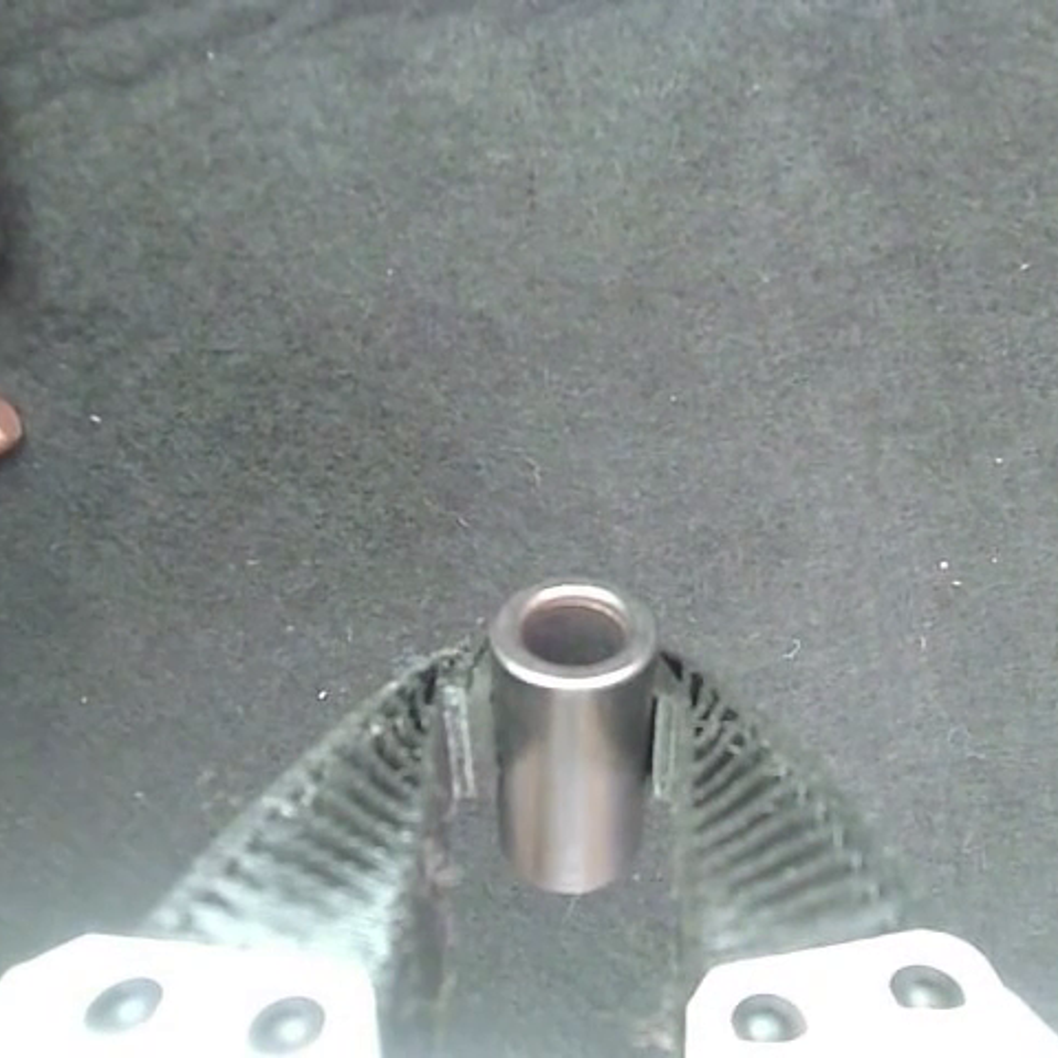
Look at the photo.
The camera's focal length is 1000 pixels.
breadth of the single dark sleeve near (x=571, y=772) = 2 cm
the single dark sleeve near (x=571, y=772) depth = 12 cm
